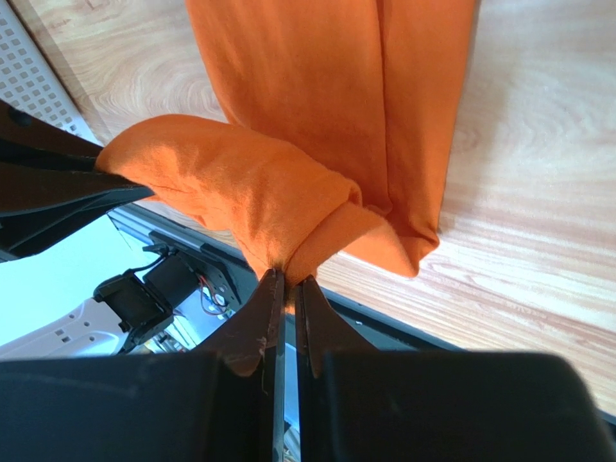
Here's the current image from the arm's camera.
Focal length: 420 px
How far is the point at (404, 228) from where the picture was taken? Around 23.7 cm.
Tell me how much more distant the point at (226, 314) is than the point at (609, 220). Around 45.3 cm.
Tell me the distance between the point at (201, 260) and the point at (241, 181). Around 40.9 cm.
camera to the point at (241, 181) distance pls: Around 14.8 cm.
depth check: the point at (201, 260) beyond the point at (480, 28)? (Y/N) Y.
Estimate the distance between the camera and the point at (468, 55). Around 16.1 cm.
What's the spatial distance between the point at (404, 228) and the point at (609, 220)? Around 9.6 cm.
